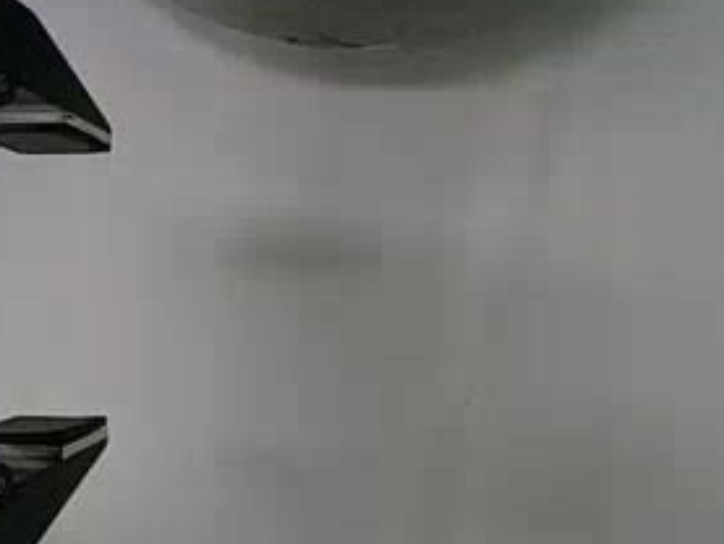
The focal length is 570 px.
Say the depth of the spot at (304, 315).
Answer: 0.237 m
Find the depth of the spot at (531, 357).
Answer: 0.232 m
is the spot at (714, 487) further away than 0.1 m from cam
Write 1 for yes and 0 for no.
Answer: 1
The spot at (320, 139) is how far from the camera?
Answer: 0.238 m
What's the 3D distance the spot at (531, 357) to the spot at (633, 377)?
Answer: 0.042 m
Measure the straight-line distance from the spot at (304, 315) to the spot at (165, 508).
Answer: 0.103 m
